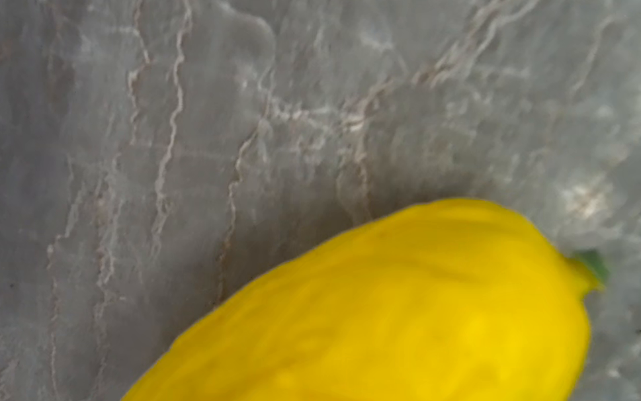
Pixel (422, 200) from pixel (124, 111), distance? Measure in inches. 3 inches
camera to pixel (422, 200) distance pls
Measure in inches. 4 inches
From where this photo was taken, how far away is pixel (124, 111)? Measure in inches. 4 inches
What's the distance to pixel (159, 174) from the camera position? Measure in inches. 4 inches
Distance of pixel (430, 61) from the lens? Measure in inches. 4 inches
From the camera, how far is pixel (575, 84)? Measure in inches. 4 inches
